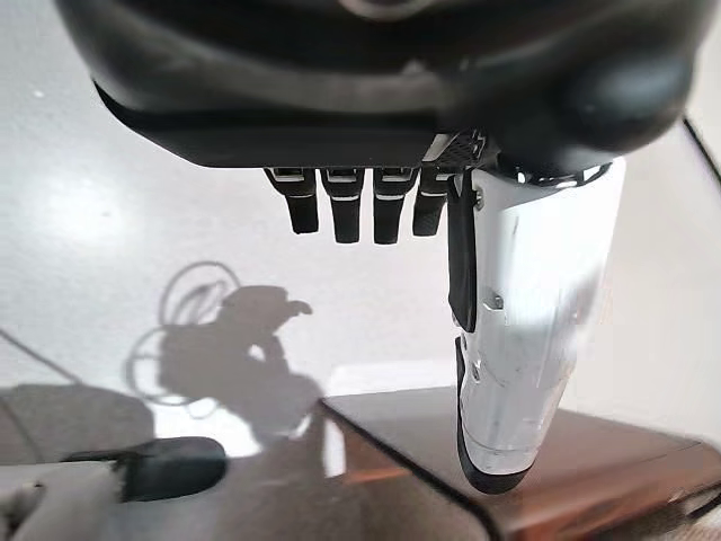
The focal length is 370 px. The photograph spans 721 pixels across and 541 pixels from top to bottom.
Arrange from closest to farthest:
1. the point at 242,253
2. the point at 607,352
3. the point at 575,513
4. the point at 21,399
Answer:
1. the point at 575,513
2. the point at 21,399
3. the point at 242,253
4. the point at 607,352

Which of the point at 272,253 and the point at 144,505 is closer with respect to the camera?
the point at 144,505

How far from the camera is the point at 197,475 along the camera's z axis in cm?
45.4

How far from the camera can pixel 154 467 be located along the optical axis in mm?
432

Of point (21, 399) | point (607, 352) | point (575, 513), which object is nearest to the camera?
point (575, 513)

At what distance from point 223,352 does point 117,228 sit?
23.2cm

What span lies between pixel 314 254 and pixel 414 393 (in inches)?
11.41

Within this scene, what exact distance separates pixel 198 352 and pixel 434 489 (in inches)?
15.46

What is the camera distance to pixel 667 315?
1.05 metres

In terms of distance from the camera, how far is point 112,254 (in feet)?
1.66

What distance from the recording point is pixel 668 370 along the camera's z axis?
0.98m

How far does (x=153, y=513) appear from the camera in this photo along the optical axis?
1.431ft

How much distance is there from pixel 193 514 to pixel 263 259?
352mm

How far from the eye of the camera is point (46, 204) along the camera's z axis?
1.613 ft

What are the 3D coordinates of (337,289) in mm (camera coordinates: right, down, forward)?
(-58, 41, 637)

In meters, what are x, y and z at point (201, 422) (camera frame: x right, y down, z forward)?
(-0.226, 0.208, 0.486)

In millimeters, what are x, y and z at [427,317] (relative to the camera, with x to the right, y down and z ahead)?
(110, 99, 700)

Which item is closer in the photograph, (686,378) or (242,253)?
(242,253)

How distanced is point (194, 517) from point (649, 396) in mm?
1033

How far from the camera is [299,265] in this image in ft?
2.03

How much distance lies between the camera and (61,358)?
0.45m

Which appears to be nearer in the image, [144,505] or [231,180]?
[144,505]

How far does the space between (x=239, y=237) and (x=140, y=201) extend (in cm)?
14.8
